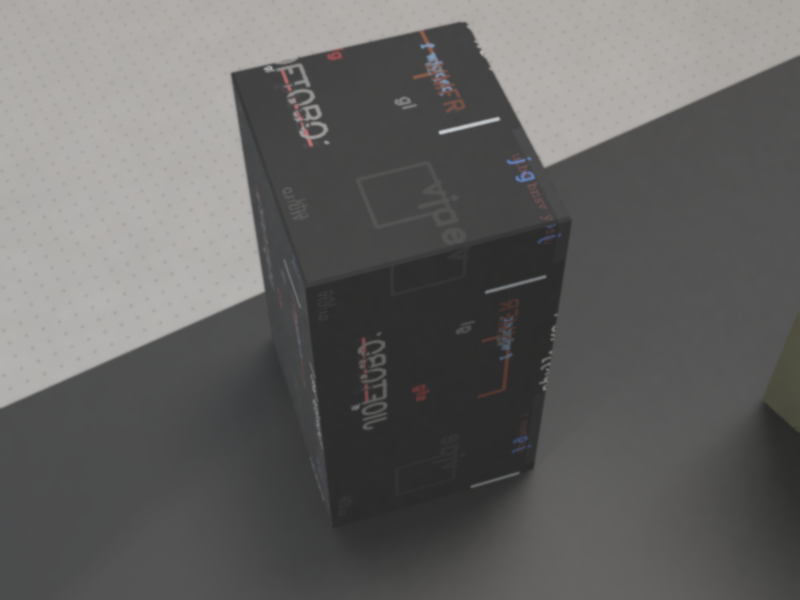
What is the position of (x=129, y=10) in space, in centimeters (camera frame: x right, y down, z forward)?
(-41.6, -44.5, 193.2)

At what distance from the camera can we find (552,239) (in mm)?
308

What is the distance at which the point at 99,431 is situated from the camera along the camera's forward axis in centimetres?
41.3

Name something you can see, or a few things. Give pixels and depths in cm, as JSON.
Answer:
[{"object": "box", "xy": [403, 264], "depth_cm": 29.8}]

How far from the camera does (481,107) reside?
327 millimetres

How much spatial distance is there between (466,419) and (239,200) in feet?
4.472

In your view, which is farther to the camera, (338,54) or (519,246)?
(338,54)

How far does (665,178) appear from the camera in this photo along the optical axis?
47.9 centimetres

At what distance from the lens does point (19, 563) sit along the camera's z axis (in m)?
0.385

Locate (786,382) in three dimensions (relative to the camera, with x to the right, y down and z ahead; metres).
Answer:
(0.123, 0.026, 0.401)

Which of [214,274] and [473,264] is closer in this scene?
[473,264]

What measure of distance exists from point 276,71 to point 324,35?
159.6 cm

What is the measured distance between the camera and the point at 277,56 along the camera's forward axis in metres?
1.867

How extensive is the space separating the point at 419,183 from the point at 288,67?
0.055 m

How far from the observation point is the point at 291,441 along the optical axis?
0.411 m

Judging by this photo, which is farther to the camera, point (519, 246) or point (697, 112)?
point (697, 112)

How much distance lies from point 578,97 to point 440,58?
1508 mm

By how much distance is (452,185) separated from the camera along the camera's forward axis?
12.23 inches
